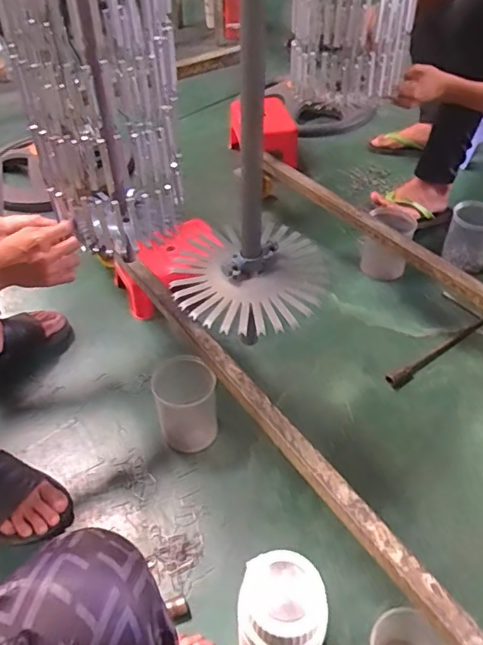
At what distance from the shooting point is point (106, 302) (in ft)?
3.848

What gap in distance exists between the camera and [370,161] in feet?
5.356

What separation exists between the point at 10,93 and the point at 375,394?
191.9 cm

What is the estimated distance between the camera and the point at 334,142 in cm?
178.1

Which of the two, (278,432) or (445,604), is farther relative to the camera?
(278,432)

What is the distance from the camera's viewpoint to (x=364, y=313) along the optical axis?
1.148m

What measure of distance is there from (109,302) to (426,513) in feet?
2.425

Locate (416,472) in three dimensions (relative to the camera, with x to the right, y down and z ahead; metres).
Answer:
(0.281, 0.240, 0.896)

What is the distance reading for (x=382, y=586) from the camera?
763 millimetres

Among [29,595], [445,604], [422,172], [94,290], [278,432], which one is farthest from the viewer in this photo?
[422,172]

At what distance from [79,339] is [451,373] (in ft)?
2.416

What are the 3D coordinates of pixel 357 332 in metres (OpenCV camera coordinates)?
(0.238, 0.018, 1.111)

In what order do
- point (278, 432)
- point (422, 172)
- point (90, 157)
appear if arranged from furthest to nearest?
1. point (422, 172)
2. point (90, 157)
3. point (278, 432)

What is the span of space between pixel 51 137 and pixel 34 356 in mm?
524

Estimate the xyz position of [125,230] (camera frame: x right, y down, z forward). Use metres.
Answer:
(-0.185, -0.147, 0.830)

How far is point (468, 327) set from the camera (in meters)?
1.120

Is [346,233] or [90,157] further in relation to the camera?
[346,233]

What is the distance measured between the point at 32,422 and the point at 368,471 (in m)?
0.596

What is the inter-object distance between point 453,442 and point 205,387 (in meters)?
0.423

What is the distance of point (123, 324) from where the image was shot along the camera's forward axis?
112.4 cm

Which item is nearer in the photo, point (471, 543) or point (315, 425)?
point (471, 543)

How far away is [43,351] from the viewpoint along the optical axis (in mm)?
1061

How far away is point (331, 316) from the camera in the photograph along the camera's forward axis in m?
1.135
